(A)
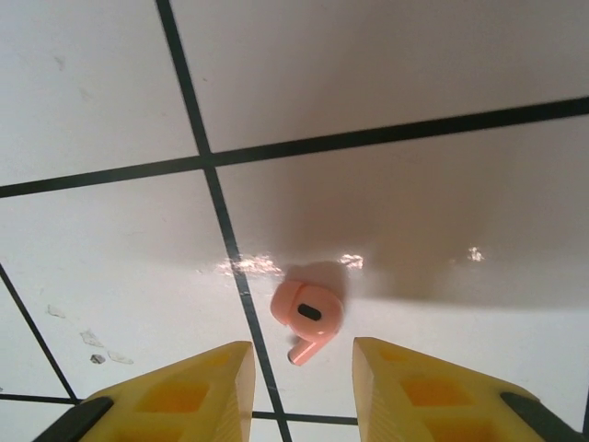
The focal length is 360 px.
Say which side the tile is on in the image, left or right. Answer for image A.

left

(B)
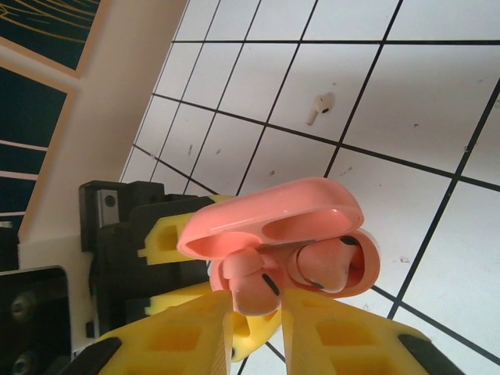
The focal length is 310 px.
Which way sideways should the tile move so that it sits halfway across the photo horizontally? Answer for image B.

left

